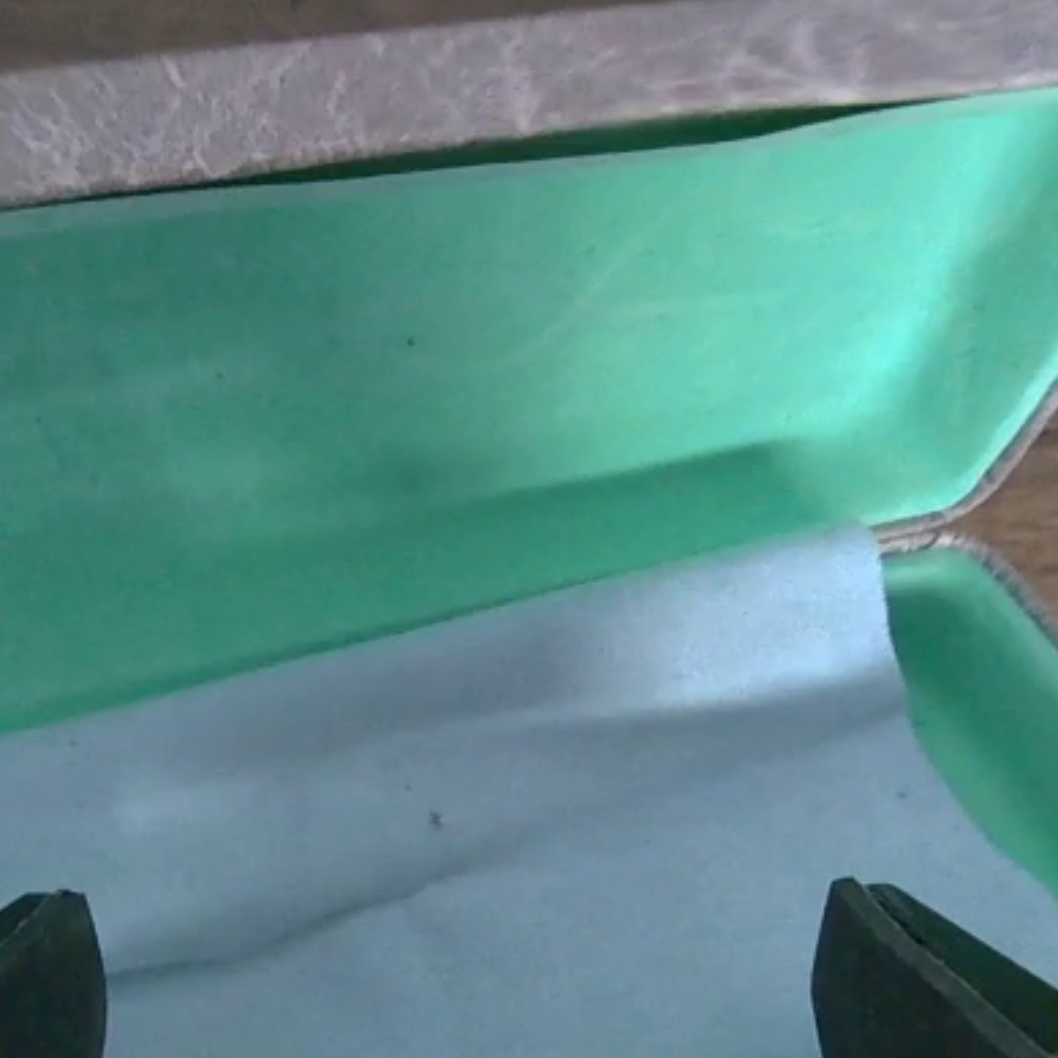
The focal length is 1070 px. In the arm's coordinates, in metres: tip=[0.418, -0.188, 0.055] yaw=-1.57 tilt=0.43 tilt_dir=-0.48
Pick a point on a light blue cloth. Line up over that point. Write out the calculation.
Light blue cloth: pixel (458, 896)
Going straight down, the gripper lands at: (418, 869)
Gap right in the picture ≈ 0.005 m
Gap up in the picture ≈ -0.003 m
Picture right, in the arm's axes = (cos(yaw), sin(yaw)) = (cos(-1.57), sin(-1.57)) = (0.001, -1.000)
Picture up, in the arm's axes = (-sin(yaw), cos(yaw)) = (1.000, 0.001)
Move = gap right × picture right + gap up × picture up = 0.005 × (0.001, -1.000) + (-0.003) × (1.000, 0.001) = (-0.003, -0.005) m
Target = tip + move = (0.418, -0.188) + (-0.003, -0.005) = (0.415, -0.193) m
Length of the move = √((-0.003)² + (-0.005)²) = 0.006 m
Lined up already (within 0.02 m)? 0.006 < 0.02, so yes
